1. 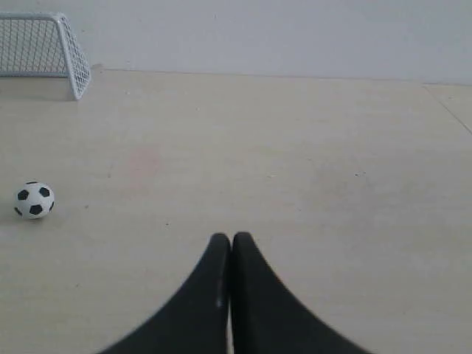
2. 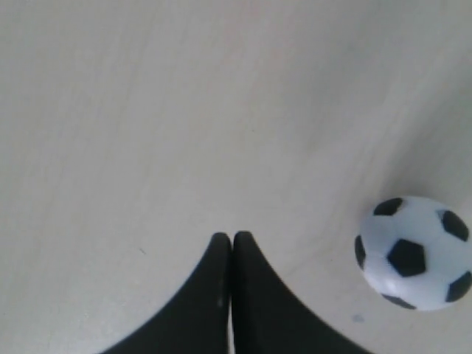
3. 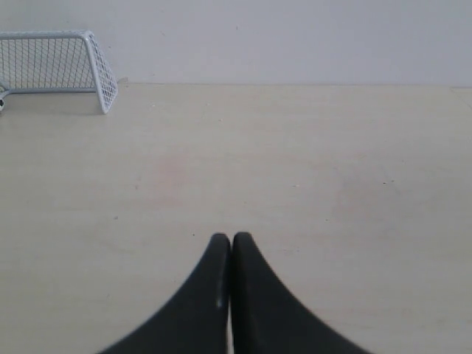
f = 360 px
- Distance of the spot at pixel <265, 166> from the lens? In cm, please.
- I'd estimate 45.7 cm.
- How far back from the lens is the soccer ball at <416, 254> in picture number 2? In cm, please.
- 10.3 cm, roughly.
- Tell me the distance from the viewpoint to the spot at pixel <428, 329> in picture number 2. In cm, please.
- Its depth is about 14.6 cm.
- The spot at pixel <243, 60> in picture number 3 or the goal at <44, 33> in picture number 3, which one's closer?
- The goal at <44, 33> in picture number 3 is closer.
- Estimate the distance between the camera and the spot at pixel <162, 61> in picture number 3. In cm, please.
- Its depth is about 65.1 cm.
